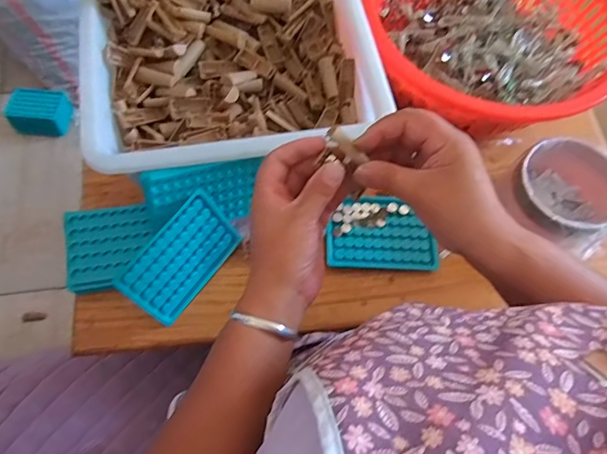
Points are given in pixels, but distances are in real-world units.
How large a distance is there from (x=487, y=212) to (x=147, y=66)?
417 mm

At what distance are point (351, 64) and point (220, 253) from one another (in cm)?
26.9

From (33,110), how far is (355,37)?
37.07 inches

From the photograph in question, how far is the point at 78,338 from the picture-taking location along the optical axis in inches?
18.60

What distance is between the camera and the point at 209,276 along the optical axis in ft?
1.716

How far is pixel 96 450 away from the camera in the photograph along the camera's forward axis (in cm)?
51.4

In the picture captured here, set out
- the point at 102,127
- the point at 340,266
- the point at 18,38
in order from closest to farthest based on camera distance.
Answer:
the point at 102,127 → the point at 340,266 → the point at 18,38

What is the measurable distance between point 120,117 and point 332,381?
1.324 ft

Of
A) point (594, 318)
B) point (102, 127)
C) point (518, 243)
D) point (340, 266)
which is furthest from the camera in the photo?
point (340, 266)

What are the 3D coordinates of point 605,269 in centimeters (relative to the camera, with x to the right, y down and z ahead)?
(37.7, 5.5, 58.0)

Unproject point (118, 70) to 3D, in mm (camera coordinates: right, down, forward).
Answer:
(-216, -182, 523)

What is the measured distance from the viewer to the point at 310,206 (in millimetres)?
353

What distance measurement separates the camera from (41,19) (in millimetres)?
1064

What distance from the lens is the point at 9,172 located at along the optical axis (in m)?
1.123

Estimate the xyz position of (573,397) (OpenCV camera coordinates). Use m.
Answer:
(0.121, 0.077, 0.204)

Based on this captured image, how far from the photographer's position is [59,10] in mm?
1062

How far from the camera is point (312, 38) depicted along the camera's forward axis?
0.571 m

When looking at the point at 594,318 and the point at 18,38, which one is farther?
the point at 18,38

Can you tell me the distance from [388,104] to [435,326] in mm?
300

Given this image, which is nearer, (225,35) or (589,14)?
(225,35)

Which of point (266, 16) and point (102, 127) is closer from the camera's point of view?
point (102, 127)

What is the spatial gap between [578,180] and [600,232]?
0.103 meters

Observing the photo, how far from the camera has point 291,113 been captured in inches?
21.02
